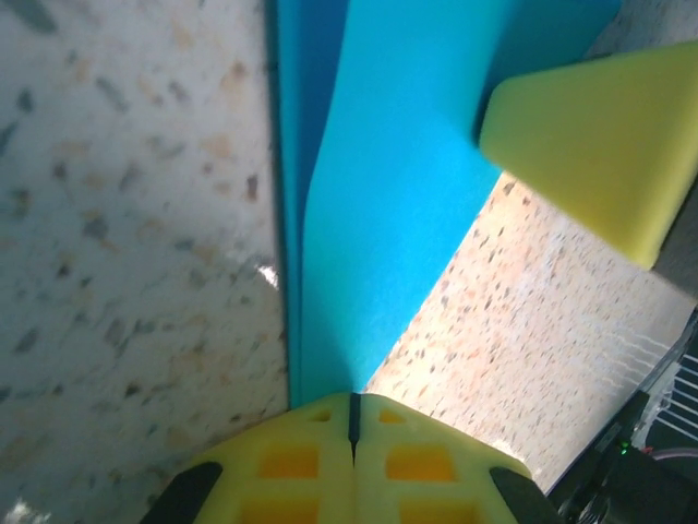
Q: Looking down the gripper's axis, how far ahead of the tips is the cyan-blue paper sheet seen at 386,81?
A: 6mm.
